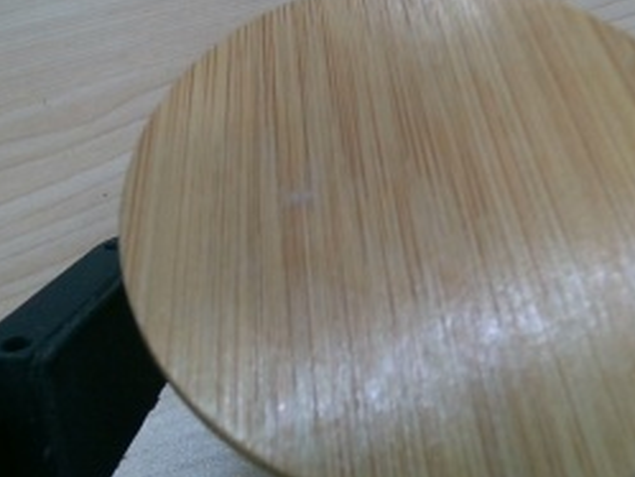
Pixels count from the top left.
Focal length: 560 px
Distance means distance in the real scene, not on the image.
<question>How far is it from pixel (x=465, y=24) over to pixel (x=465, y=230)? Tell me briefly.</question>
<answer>Looks like 2.7 cm.</answer>
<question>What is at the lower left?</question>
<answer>It's a black, blocky part with a small hole, probably a gripper finger.</answer>
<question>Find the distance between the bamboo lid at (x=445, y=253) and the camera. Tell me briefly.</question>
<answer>4.8 cm from the camera.</answer>
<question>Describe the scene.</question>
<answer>A round, light brown disc with a striped grain fills most of the view, with light glinting off its glossy surface. A black part with a small hole sticks out at the lower left. Behind them is a pale surface with a wood-grain pattern.</answer>
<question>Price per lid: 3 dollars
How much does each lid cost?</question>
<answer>3 dollars</answer>
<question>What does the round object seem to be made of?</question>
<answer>It looks like bamboo or a similar striped wood.</answer>
